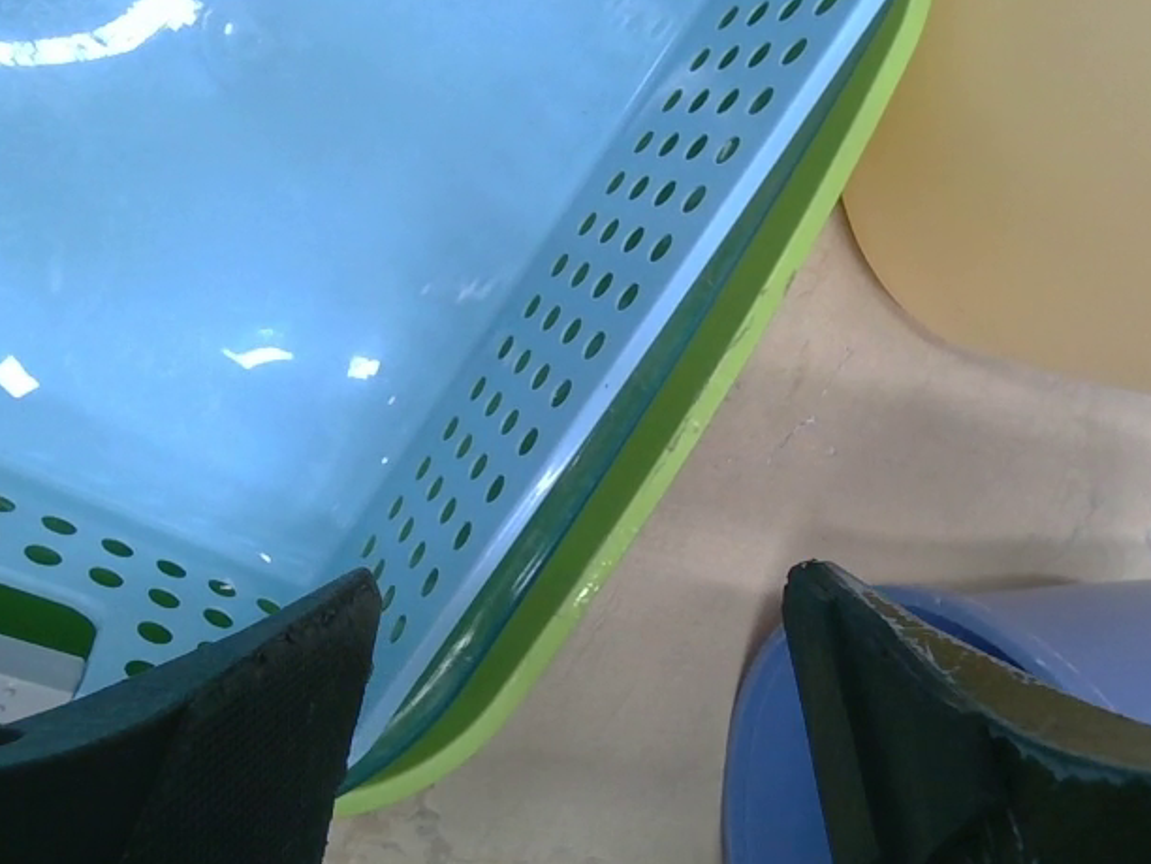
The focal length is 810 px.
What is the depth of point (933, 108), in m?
0.268
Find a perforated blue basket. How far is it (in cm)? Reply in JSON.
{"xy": [275, 241], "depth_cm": 23.2}
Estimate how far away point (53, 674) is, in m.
0.170
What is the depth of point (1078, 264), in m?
0.243
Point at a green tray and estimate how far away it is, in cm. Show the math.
Position in the image: (589, 552)
Edge pixels: (395, 801), (908, 60)
Size in pixels = sqrt((908 - 395)^2 + (801 - 60)^2) = 901 px
Physical size ≈ 27.4 cm
Distance from the camera = focal length * physical size / size in pixels = 810 * 27.4 / 901 = 24.6 cm
